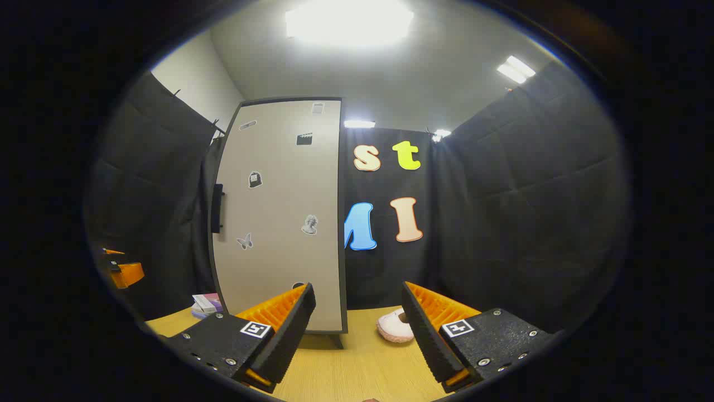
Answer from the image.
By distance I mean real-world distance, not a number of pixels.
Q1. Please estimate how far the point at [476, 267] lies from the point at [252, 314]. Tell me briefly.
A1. Estimated: 82.1 centimeters.

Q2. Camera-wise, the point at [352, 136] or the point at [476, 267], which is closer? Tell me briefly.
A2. The point at [476, 267], by the look of it.

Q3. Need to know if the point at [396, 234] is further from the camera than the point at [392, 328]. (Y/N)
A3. Y

